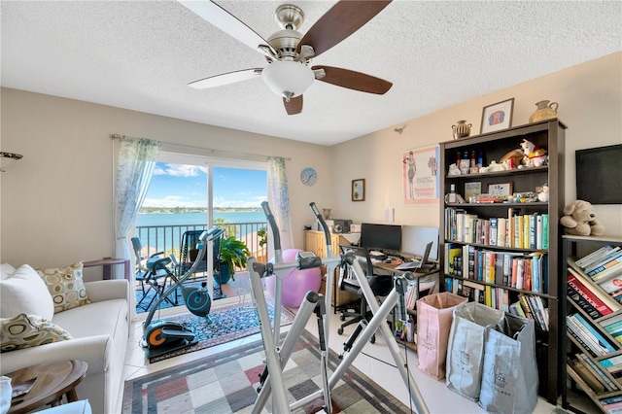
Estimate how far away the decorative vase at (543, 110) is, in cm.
178.2
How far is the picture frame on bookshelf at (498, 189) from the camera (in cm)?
218.9
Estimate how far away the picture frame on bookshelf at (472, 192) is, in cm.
238.5
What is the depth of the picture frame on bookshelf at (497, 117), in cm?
217.2
